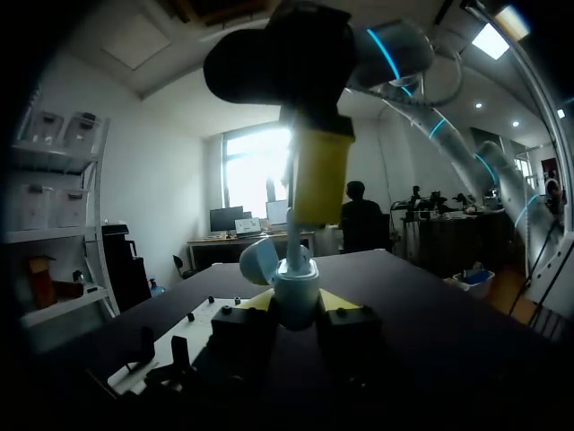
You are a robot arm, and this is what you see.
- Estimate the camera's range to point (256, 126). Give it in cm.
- About 288.2 cm.
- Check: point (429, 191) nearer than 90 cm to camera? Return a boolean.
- False
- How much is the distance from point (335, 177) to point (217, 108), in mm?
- ~2761 mm
